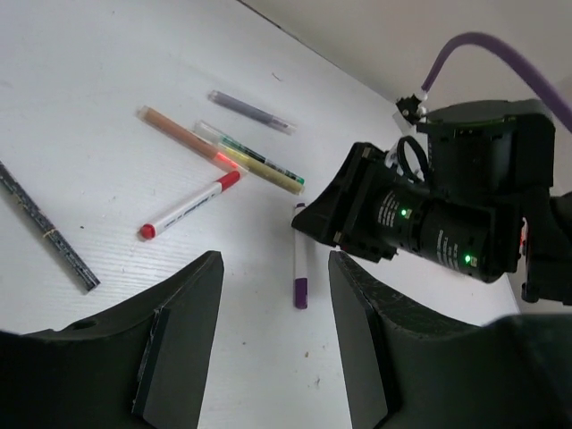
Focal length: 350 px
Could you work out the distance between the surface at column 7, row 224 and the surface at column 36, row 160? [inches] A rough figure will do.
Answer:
2 in.
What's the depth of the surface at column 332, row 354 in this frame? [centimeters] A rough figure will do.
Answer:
36 cm.
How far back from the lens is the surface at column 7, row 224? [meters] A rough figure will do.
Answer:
0.23 m.
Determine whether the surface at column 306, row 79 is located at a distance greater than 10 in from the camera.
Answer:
Yes.
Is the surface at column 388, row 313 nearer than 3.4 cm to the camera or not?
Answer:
No.
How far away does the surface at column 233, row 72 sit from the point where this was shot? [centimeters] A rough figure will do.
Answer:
44 cm.
